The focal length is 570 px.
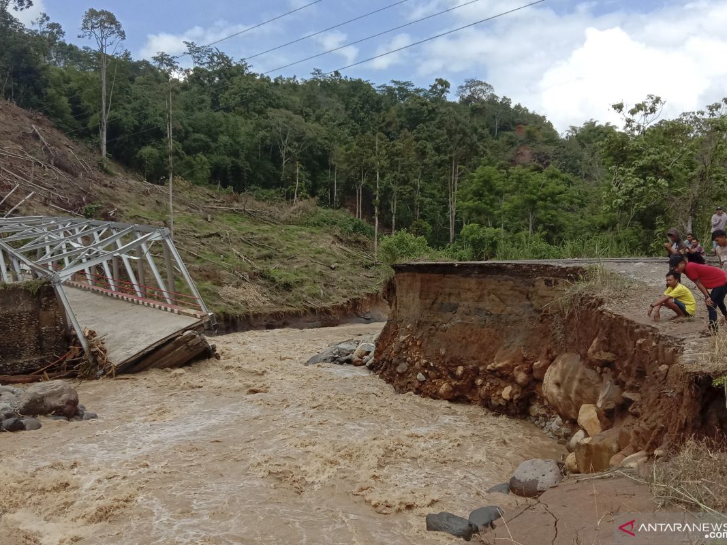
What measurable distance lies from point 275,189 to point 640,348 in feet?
153

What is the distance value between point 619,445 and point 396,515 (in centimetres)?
308

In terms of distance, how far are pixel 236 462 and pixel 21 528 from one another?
10.5 feet

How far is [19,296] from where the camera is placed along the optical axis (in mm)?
15964

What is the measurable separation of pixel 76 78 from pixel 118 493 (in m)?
53.2

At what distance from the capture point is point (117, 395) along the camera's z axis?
46.4ft

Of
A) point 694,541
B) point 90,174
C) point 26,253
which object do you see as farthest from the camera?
point 90,174

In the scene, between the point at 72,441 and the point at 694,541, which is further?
the point at 72,441

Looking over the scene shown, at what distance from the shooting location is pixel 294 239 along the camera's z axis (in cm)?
4063

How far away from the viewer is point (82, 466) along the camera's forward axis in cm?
900

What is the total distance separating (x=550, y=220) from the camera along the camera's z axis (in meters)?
32.8

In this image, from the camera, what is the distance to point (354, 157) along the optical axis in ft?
158

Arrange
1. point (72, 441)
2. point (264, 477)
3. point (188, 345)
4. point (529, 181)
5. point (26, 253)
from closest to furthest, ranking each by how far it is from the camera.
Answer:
point (264, 477)
point (72, 441)
point (188, 345)
point (26, 253)
point (529, 181)

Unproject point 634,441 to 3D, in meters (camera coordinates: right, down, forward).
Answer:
(3.43, 2.13, 7.26)

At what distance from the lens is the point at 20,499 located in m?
7.69

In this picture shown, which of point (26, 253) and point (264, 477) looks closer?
point (264, 477)

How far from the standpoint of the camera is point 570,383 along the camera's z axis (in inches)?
397

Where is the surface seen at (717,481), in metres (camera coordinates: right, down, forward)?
(3.08, 1.82, 5.01)

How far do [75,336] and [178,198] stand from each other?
27.3 meters

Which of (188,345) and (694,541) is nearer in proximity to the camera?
(694,541)

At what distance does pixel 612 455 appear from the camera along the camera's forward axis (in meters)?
7.55

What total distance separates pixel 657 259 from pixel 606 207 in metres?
7.06

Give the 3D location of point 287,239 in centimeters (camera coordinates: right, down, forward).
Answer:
(-539, -236, 4037)
